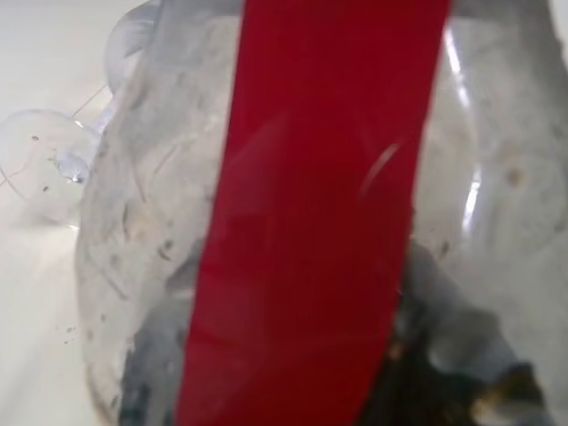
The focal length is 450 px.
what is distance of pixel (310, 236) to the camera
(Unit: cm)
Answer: 10.7 centimetres
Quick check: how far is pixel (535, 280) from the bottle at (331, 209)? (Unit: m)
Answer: 0.054 metres
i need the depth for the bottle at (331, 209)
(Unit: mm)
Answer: 113 millimetres
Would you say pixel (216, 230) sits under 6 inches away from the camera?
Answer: yes
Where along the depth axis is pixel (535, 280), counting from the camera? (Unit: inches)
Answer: 4.5 inches
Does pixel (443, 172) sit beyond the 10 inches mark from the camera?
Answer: no
